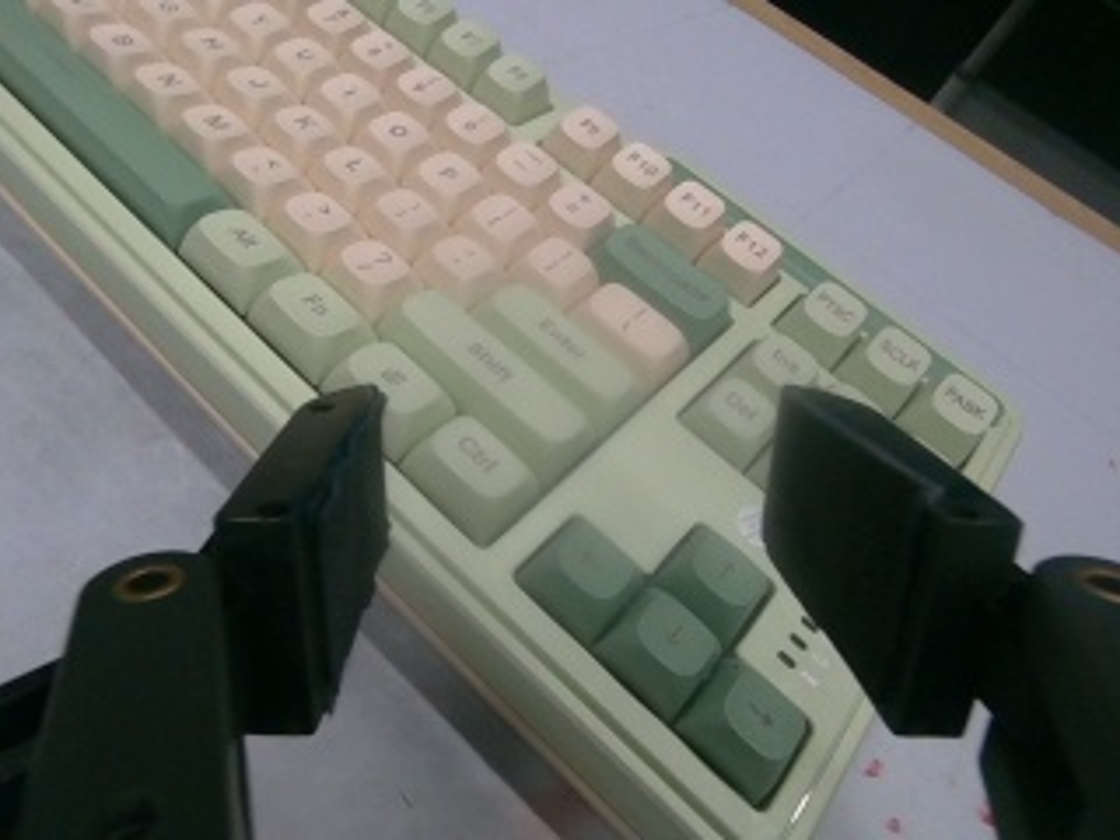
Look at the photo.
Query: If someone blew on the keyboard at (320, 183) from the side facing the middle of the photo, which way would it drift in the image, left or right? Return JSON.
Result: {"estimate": "left"}
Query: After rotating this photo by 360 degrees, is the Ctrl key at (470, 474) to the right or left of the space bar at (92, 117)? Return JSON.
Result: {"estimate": "right"}
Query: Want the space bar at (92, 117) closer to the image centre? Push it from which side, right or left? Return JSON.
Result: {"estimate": "left"}
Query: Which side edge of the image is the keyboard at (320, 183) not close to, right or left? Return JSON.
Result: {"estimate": "right"}
